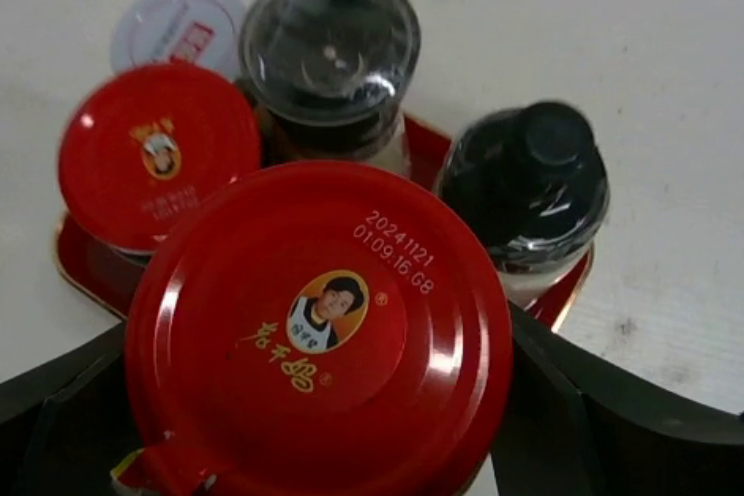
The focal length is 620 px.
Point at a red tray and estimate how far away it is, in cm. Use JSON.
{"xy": [93, 269], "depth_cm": 32.3}
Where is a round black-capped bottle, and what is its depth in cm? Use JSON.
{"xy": [523, 177], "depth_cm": 19.3}
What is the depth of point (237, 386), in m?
0.101
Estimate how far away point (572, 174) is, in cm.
18.8
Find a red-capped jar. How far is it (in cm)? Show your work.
Pixel: (319, 351)
Opposite edges: (128, 334), (508, 376)
Span in pixels = sqrt((508 - 128)**2 + (376 - 334)**2) = 382 px
True span ~ 6.4 cm
Depth = focal length * true span / span in pixels = 620 * 6.4 / 382 = 10.4 cm
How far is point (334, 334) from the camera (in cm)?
10.4
